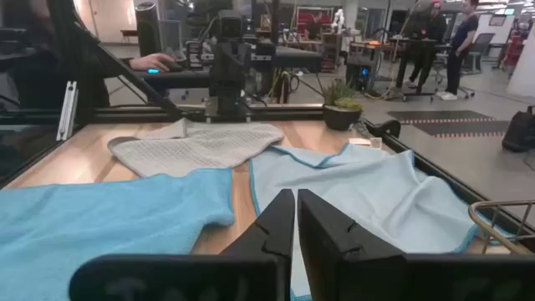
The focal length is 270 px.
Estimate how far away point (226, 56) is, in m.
0.546
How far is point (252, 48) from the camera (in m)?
0.571
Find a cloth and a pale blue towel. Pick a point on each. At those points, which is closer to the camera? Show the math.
Cloth: at (190, 145), depth ≈ 55.0 cm
Pale blue towel: at (402, 203), depth ≈ 41.5 cm
Compare the depths: 41.5 < 55.0
Closer to the camera: pale blue towel
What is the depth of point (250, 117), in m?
0.763
